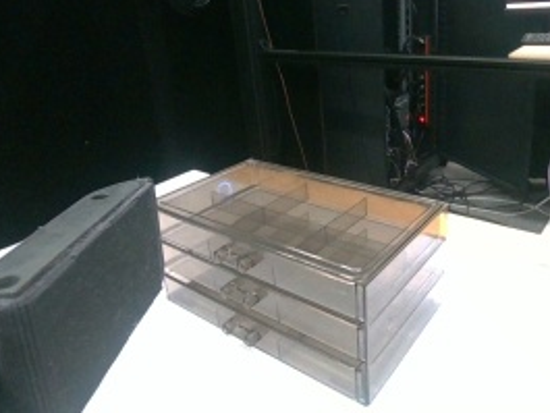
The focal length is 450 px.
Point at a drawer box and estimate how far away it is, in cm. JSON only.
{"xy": [297, 262], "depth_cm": 30.8}
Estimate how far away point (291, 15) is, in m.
1.50
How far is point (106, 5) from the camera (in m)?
1.28
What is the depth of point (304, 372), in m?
0.34
